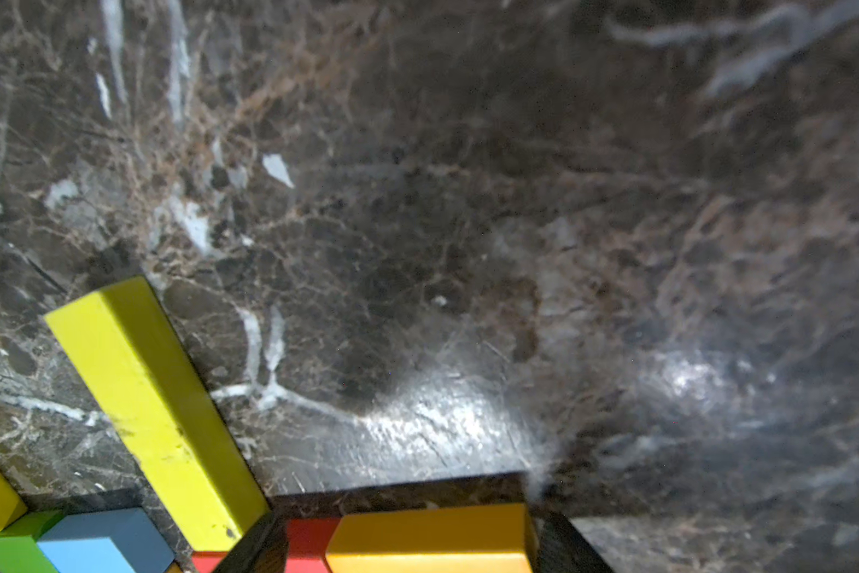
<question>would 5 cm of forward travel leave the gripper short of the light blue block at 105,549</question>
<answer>no</answer>
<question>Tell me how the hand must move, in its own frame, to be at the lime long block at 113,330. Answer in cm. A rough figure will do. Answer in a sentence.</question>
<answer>Move the gripper 8 cm left, 4 cm up and 2 cm forward.</answer>
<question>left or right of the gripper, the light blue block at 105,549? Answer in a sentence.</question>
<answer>For the light blue block at 105,549, it's left.</answer>
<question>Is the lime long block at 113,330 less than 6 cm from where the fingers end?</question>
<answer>no</answer>
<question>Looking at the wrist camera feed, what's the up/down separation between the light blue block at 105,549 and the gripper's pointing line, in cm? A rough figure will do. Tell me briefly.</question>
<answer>A correction of 6 cm down.</answer>
